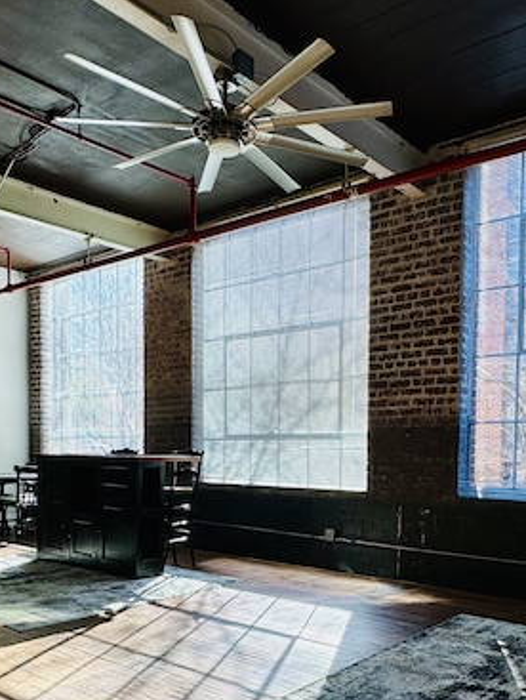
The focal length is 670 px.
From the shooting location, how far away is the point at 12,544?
7277 millimetres

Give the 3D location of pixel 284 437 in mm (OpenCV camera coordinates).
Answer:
(226, 921, 6502)

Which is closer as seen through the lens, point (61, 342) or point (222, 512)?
point (222, 512)

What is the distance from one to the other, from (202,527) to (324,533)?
1645mm

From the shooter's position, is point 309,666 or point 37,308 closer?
point 309,666

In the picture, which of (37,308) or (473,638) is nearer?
(473,638)

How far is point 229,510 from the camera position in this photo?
676cm

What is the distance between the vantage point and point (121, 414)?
8.29m

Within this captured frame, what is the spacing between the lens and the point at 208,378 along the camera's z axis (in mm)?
7322

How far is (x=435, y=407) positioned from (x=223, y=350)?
8.69 ft

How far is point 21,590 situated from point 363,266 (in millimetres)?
3926

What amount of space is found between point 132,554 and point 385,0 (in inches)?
166

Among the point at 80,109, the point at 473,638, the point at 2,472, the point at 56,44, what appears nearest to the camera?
the point at 473,638

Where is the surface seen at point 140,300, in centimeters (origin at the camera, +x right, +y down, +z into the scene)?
(-144, -48, 821)

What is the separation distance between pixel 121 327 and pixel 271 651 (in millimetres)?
5624

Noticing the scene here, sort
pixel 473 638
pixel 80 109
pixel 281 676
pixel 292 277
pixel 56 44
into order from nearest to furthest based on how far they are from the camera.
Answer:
pixel 281 676 → pixel 473 638 → pixel 56 44 → pixel 80 109 → pixel 292 277

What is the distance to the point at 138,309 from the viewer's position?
824 cm

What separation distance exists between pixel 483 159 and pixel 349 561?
333cm

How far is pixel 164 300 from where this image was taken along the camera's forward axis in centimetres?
777

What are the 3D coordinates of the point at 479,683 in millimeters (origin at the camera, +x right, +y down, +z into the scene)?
(1036, 1598, 2899)

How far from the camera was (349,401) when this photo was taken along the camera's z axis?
6017mm

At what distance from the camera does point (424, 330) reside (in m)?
5.47

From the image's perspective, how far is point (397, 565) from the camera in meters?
5.33
